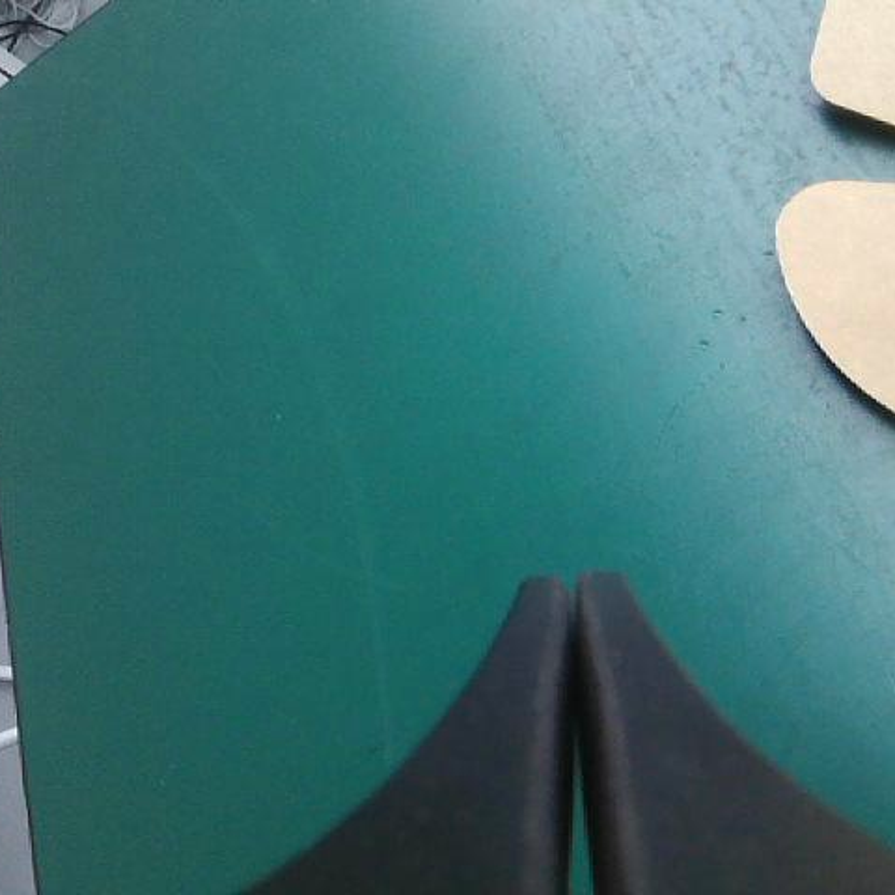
Q1. How far is the teal-green desk cover near x=385, y=308 from the end of the gripper fingers? No need to be exact.
A1. 331 mm

